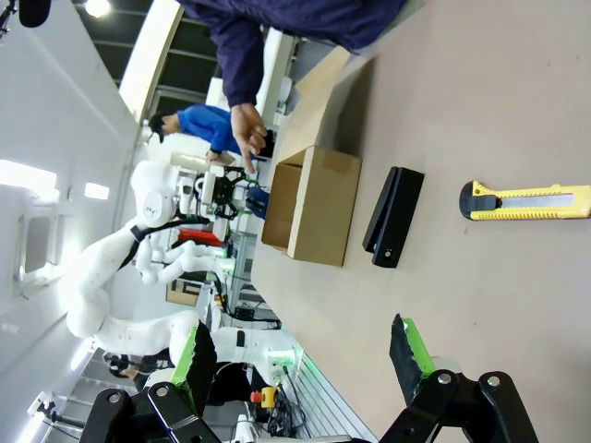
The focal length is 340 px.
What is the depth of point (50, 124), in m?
2.339
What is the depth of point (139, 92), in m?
5.412
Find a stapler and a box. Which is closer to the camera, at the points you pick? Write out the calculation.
Stapler: at (396, 226), depth: about 39.0 cm
Box: at (323, 207), depth: about 52.3 cm
Depths: 39.0 < 52.3
Closer: stapler
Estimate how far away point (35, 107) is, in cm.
201.6
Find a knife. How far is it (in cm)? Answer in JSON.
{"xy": [523, 199], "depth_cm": 23.2}
